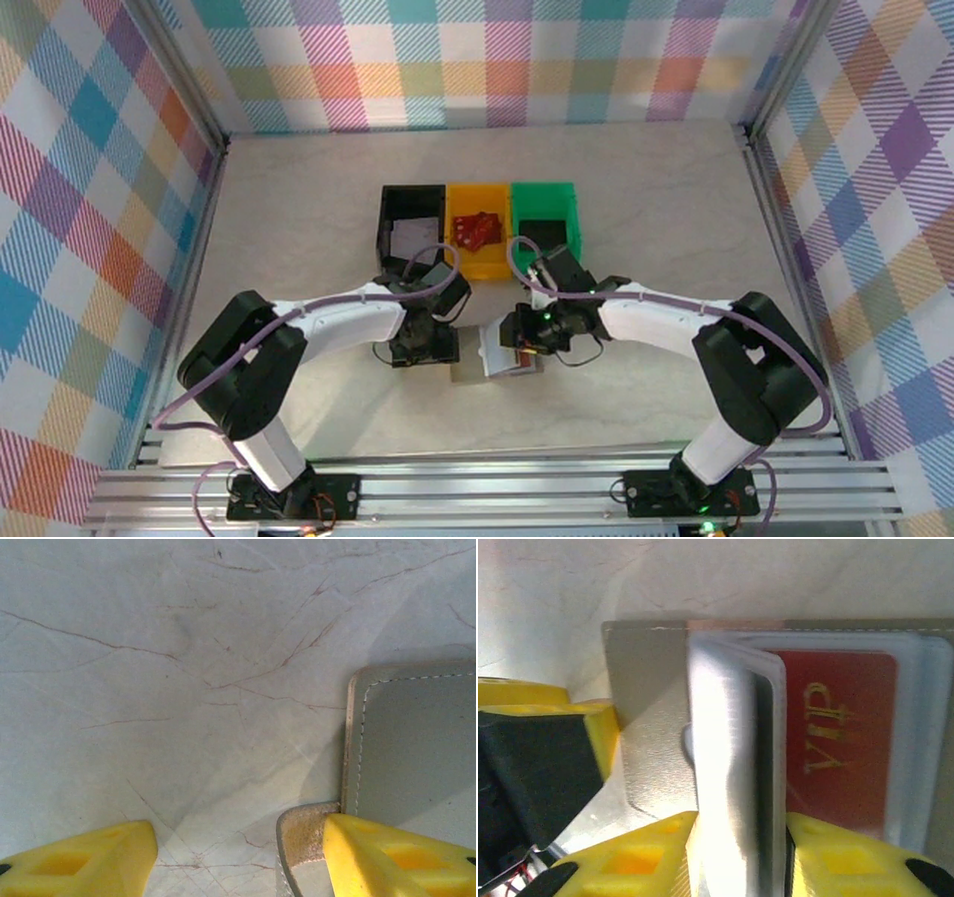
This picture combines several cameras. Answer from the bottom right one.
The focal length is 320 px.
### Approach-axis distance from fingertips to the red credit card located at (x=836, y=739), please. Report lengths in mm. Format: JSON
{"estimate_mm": 14}

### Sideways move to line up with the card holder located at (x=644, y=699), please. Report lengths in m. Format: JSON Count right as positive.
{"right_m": -0.047}

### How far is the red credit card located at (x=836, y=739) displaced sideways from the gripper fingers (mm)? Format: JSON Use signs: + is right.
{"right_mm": 29}

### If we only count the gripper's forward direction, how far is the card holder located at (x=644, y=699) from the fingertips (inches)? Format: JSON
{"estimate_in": 3.0}

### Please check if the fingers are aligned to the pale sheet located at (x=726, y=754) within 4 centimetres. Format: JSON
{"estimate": true}

